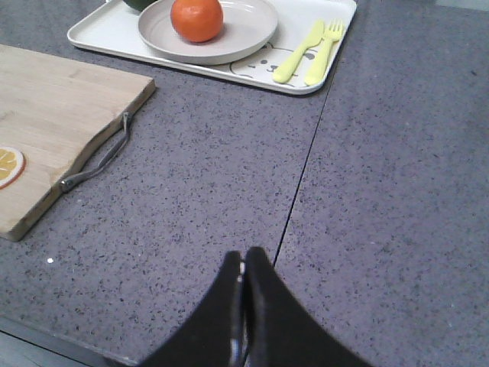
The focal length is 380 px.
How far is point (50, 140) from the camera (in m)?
0.391
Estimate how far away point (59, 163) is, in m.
0.368
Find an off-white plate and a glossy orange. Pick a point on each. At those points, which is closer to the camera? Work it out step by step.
Off-white plate: pixel (248, 23), depth: about 57.8 cm
Glossy orange: pixel (196, 18), depth: about 49.6 cm
Comparison: 49.6 < 57.8
Answer: glossy orange
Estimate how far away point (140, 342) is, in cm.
27.0
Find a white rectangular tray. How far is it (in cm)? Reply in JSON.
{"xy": [108, 31], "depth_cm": 56.9}
